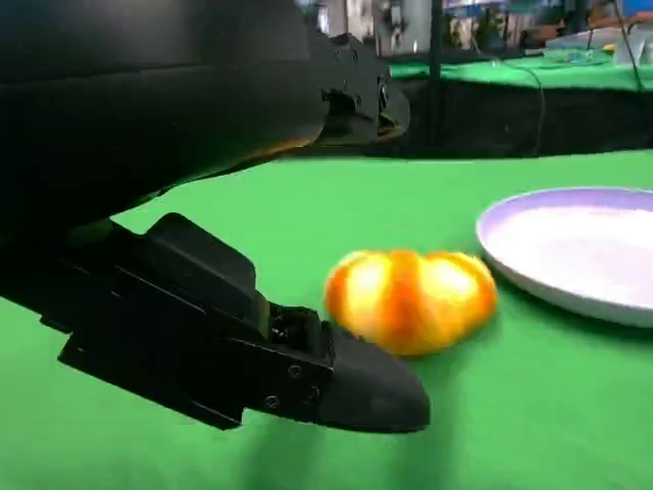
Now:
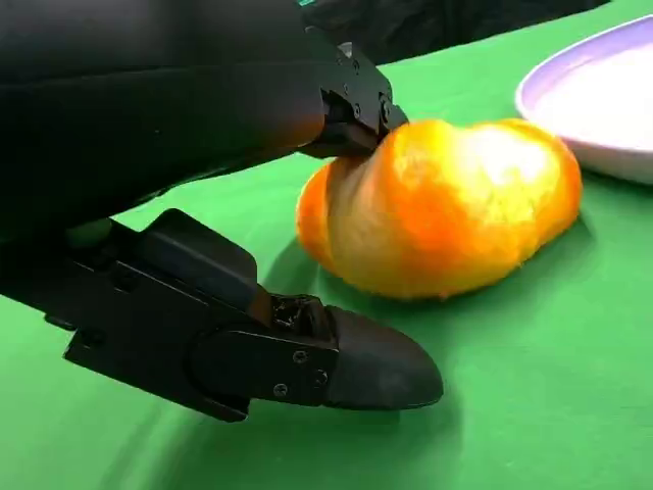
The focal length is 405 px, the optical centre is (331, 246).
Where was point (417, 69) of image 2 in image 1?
[407, 172]
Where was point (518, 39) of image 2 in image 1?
[484, 168]
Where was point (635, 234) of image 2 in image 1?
[529, 328]
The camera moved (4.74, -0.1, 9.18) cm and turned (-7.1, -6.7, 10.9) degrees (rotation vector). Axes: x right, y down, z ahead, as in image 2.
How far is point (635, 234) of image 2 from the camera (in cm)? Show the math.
In image 1: (529, 328)
Lens distortion: small
With the camera's turn undone = (529, 328) rotated by (7.1, 6.7, -10.9) degrees = (597, 235)
Shift in x = 597 − 635 = -38 px
Pixels from centre = 597 − 331 = 266 px
Depth = (focal length × move right − pixels from centre × move ahead) ÷ shift = (405 × 4.74 − 266 × 9.18) ÷ (-38) = (1919.7 − 2441.88) ÷ (-38) = -522.18 ÷ (-38) = 13.7 cm
